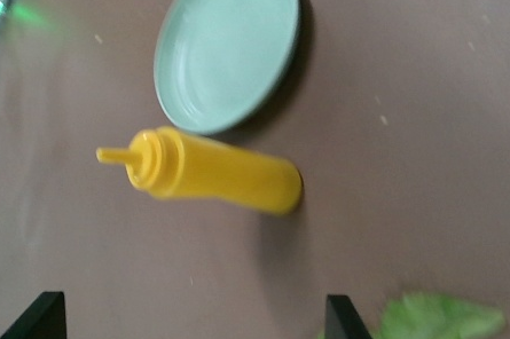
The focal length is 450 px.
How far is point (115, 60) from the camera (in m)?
0.64
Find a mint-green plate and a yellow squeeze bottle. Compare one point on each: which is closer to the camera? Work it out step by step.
Mint-green plate: pixel (227, 40), depth ~ 47.0 cm
Yellow squeeze bottle: pixel (171, 163), depth ~ 27.5 cm
Depths: 27.5 < 47.0
Closer to the camera: yellow squeeze bottle
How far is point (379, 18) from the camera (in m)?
0.36
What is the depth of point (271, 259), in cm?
37.7
